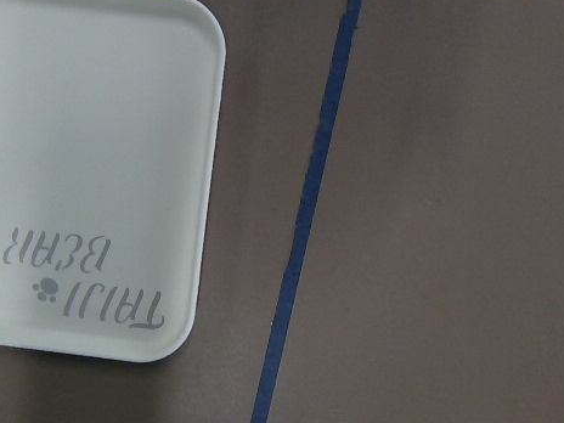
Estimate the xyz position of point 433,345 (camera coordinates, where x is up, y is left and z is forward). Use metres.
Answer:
(-0.085, -0.096, 0.361)

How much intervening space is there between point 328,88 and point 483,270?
149 mm

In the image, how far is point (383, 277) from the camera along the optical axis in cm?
35.6

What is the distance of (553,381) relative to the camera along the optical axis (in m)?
0.37

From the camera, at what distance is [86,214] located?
1.125ft

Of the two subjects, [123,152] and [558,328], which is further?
[558,328]

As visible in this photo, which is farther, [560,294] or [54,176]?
[560,294]

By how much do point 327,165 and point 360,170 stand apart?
0.067 ft

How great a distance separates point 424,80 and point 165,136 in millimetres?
162

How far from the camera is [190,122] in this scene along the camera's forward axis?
341mm

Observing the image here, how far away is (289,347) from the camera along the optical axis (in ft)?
1.17

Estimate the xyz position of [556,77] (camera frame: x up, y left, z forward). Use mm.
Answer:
(82, -167, 353)

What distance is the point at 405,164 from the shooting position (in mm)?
352

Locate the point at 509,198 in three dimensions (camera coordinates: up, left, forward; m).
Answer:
(0.008, -0.141, 0.357)

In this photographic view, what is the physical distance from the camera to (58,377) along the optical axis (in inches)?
13.79

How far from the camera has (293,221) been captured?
351 millimetres

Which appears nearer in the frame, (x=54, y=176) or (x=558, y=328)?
(x=54, y=176)

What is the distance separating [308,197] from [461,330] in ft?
0.42

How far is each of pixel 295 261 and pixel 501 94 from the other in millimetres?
162

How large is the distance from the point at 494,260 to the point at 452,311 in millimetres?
41

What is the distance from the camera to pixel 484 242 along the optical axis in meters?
0.36
